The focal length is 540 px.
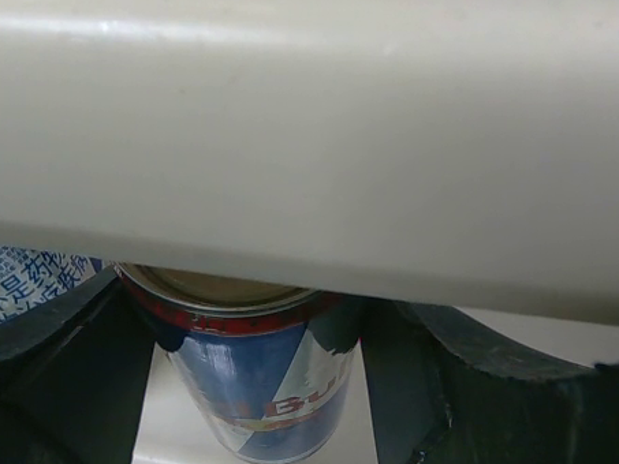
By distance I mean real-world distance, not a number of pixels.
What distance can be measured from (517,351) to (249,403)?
0.215ft

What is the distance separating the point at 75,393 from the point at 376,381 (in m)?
0.061

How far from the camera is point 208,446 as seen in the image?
8.57 inches

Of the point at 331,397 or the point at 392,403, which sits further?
the point at 331,397

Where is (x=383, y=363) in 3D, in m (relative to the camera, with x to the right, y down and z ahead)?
(0.014, 0.026, 0.109)

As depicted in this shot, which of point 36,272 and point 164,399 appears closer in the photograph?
point 36,272

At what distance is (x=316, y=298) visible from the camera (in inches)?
3.67

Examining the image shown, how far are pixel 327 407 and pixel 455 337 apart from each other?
68mm

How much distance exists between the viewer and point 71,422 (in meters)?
0.085

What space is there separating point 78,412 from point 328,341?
4.8 cm

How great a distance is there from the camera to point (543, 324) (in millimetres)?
243

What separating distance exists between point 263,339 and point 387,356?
0.025m

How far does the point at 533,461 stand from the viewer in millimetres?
54

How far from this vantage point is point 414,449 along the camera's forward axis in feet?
0.283

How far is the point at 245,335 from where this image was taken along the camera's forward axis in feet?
0.318

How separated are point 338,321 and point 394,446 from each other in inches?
0.95

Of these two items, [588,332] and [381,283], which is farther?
[588,332]

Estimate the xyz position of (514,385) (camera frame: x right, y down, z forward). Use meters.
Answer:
(0.018, 0.014, 0.050)

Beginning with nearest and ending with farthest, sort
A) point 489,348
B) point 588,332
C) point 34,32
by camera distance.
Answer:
1. point 34,32
2. point 489,348
3. point 588,332

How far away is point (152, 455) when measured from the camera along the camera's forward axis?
216mm

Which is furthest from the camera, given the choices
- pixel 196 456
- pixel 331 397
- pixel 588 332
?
pixel 588 332

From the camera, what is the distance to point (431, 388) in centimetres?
7.6

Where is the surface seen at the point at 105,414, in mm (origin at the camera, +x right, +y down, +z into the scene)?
(-38, 34, 101)
